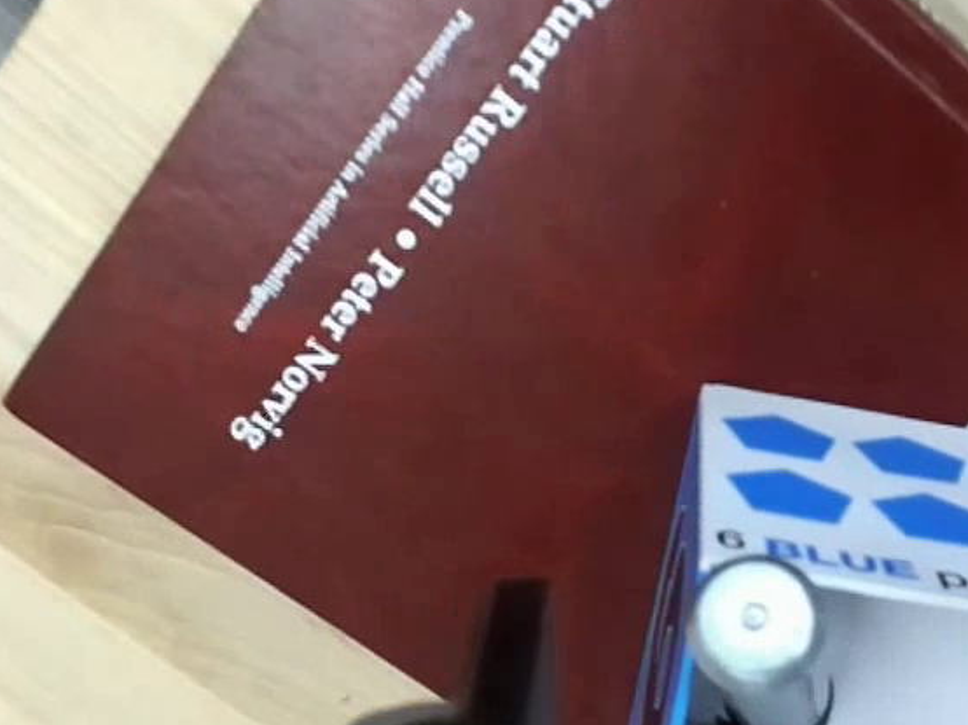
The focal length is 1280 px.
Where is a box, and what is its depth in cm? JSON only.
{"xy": [933, 517], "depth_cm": 23.9}
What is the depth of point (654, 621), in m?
0.307
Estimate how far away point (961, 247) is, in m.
0.277
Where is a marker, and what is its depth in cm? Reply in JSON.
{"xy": [759, 649], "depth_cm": 18.4}
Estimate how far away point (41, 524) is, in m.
0.346
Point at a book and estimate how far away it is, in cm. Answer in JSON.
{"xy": [586, 245], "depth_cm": 27.9}
